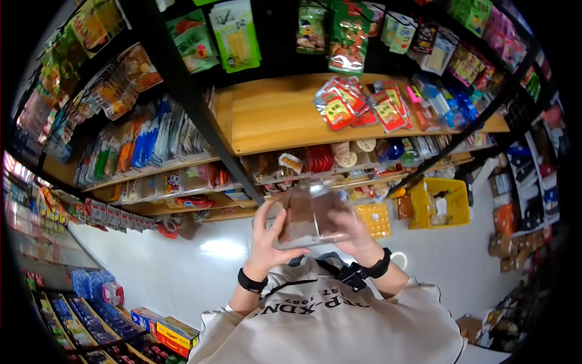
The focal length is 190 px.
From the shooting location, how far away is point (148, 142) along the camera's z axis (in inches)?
17.21

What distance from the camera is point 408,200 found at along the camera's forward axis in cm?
128.5

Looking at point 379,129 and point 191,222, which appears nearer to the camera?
point 379,129

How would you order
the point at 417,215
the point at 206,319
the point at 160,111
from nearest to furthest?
the point at 206,319
the point at 160,111
the point at 417,215

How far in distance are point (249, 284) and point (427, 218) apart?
1284mm

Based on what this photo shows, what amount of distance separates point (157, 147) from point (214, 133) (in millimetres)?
234

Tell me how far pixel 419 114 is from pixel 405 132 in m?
0.100

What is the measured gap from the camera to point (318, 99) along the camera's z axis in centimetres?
52.4

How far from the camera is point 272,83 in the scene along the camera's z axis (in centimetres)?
56.4

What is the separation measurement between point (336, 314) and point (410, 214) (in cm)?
141.3

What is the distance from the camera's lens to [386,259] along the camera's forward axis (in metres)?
0.283

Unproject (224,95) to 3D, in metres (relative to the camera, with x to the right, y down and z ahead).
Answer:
(-0.210, -0.280, 0.560)

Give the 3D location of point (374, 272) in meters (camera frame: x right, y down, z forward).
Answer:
(0.162, 0.174, 0.287)

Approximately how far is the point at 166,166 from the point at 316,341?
0.558 metres

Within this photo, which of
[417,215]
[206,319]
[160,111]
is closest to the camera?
[206,319]

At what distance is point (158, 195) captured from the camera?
658 mm

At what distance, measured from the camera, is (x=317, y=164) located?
0.575 metres

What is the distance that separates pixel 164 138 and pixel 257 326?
510mm

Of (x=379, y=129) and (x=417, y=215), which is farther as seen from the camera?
(x=417, y=215)

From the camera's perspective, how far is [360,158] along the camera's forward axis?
71.4 centimetres

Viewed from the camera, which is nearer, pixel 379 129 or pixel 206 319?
pixel 206 319

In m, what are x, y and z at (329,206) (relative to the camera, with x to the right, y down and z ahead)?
(0.059, 0.038, 0.253)

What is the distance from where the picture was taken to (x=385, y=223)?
4.037ft
